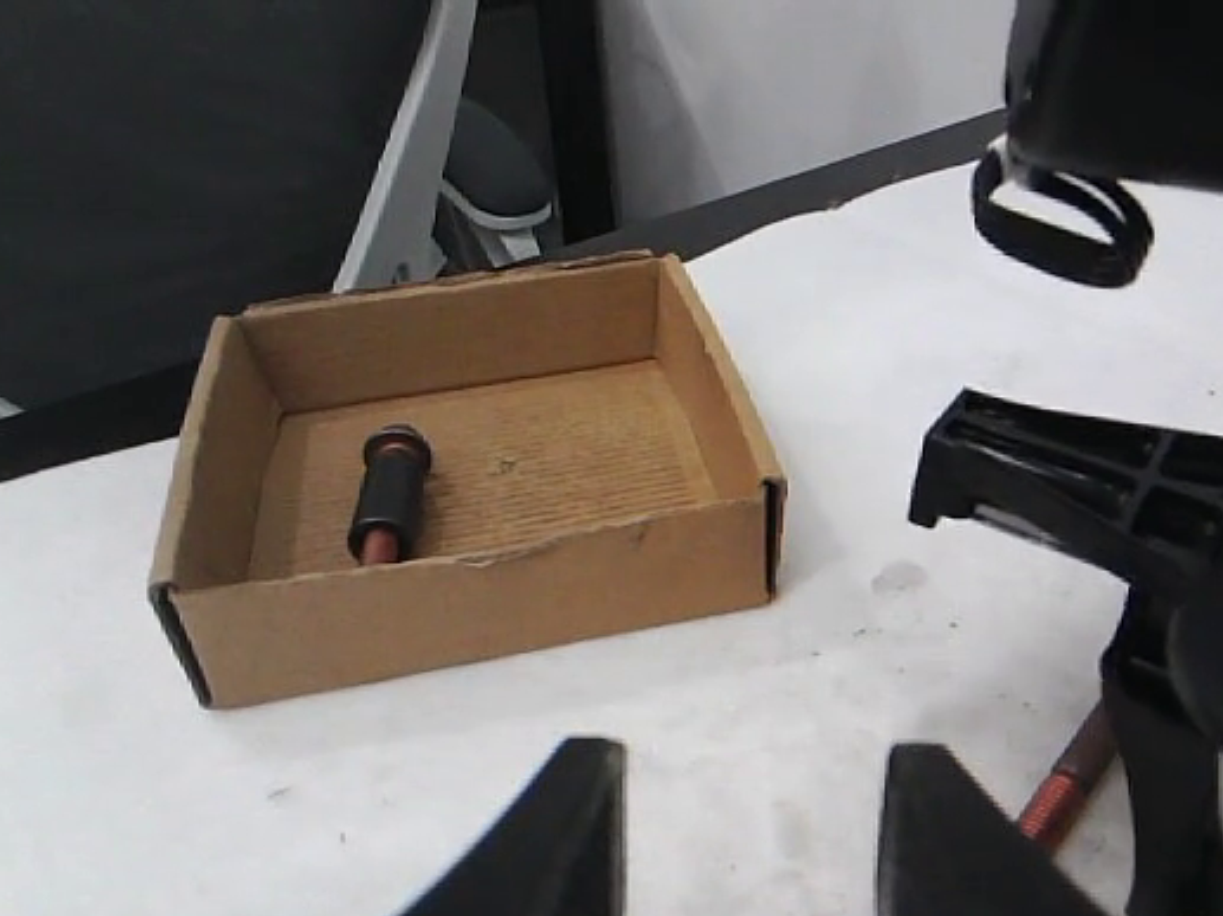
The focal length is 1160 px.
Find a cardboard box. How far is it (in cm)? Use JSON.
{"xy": [604, 486], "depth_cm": 37.0}
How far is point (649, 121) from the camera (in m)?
1.372
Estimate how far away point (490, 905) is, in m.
0.084
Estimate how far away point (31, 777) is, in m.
0.280
